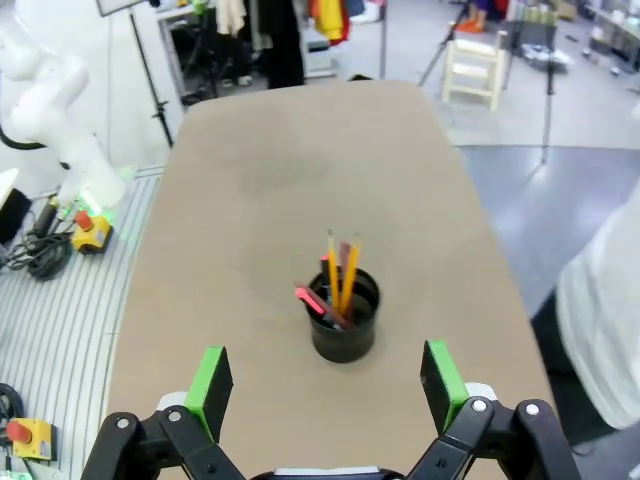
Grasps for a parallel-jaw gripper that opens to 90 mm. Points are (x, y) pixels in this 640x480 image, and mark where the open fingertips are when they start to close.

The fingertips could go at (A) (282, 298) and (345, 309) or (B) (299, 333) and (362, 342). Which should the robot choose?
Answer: A

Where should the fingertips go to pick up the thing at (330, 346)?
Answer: [[312, 254], [366, 259]]

